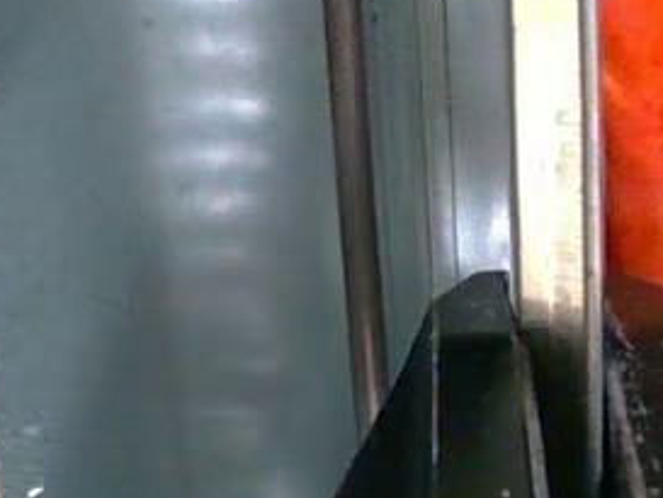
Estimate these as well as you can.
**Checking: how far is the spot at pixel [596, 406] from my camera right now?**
72 mm

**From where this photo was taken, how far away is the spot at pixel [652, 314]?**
77 mm

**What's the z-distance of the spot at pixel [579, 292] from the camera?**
72 mm

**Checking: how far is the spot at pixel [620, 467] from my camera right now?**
66 mm

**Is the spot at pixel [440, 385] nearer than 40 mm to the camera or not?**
nope

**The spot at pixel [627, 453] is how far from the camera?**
65 mm

